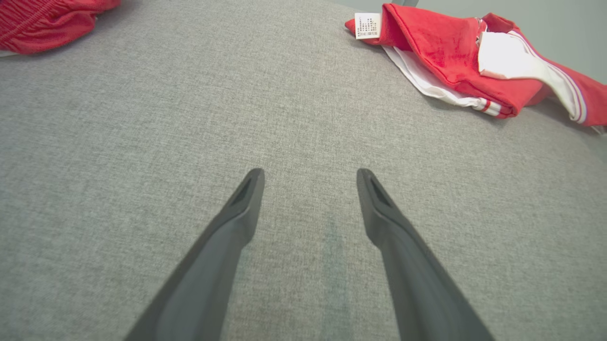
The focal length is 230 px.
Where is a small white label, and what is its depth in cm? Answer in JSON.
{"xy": [367, 20], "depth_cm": 22.4}
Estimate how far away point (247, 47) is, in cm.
19.4
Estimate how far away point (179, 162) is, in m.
0.127
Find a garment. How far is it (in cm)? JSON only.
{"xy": [428, 39], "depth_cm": 21.0}
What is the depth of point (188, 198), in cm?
11.8
